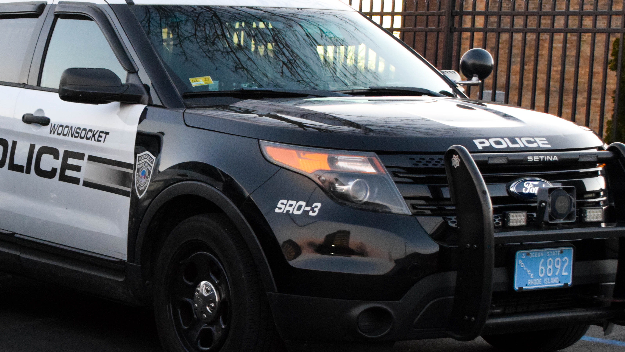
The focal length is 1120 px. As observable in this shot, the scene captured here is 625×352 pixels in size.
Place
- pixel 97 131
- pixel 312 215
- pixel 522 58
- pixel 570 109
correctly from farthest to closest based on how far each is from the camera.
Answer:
pixel 570 109
pixel 522 58
pixel 97 131
pixel 312 215

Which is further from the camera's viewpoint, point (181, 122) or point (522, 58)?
point (522, 58)

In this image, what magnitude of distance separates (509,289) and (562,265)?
31 centimetres

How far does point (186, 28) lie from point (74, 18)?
0.71m

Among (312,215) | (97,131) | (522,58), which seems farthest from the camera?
(522,58)

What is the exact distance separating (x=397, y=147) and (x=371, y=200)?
25cm

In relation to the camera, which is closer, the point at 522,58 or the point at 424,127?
the point at 424,127

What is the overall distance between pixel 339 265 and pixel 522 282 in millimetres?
798

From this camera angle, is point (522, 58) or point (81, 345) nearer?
point (81, 345)

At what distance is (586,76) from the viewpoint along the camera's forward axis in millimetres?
32914

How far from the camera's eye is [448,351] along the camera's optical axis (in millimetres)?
5943

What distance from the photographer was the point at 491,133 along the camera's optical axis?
4822 mm

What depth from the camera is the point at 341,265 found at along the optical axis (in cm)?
450

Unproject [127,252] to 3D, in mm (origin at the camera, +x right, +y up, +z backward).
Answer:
(-883, -364, -5299)

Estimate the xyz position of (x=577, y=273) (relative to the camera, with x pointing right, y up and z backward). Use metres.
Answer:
(1.15, -0.42, -4.92)

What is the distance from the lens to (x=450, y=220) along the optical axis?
4584 millimetres

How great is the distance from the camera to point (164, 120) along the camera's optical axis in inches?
204

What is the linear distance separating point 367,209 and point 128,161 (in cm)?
137

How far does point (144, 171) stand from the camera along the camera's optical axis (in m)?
5.19

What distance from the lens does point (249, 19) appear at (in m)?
5.86

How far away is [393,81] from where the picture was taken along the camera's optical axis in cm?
591

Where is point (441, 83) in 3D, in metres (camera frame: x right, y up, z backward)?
(0.71, 0.51, -6.17)

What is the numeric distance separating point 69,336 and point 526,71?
2787 centimetres
